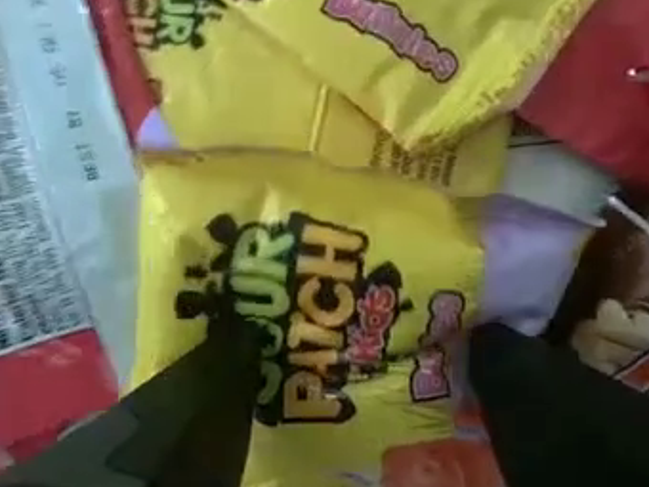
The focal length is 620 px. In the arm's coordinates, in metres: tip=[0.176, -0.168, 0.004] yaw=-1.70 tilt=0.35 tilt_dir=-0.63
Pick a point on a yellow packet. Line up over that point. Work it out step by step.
Yellow packet: at (331, 331)
Where the gripper would land: (363, 348)
Offset right in the picture ≈ -0.008 m
Offset up in the picture ≈ 0.005 m
Picture right, in the arm's axes = (cos(yaw), sin(yaw)) = (cos(-1.70), sin(-1.70)) = (-0.129, -0.992)
Picture up, in the arm's axes = (-sin(yaw), cos(yaw)) = (0.992, -0.129)
Move = offset right · picture right + offset up · picture up = -0.008 · (-0.129, -0.992) + 0.005 · (0.992, -0.129) = (0.006, 0.007) m
Target = tip + move = (0.176, -0.168) + (0.006, 0.007) = (0.182, -0.161) m
Length of the move = √(0.006² + 0.007²) = 0.009 m
Already lined up (within 0.02 m)? 0.009 < 0.02, so yes
